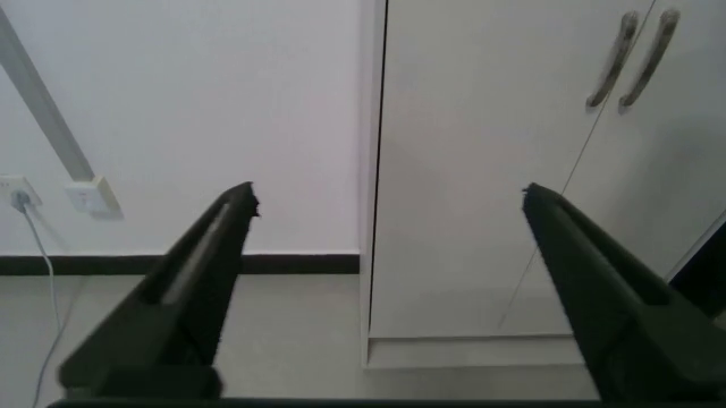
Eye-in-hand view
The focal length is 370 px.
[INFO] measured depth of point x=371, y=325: 51 cm
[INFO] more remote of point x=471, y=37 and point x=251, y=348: point x=251, y=348
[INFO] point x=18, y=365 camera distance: 59 cm
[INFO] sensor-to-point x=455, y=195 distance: 36 cm
